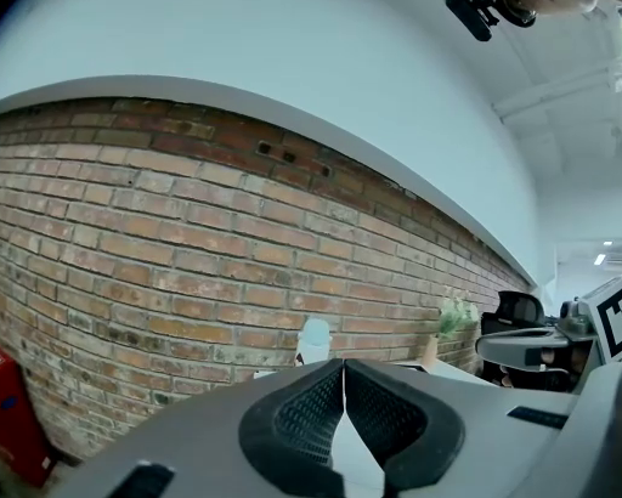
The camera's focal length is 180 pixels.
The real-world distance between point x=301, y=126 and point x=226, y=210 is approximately 29.5cm.
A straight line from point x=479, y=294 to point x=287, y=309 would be 116.4cm long.
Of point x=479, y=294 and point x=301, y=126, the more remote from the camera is point x=479, y=294.
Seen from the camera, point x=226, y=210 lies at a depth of 46.6cm.
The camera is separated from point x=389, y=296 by 60.1cm.
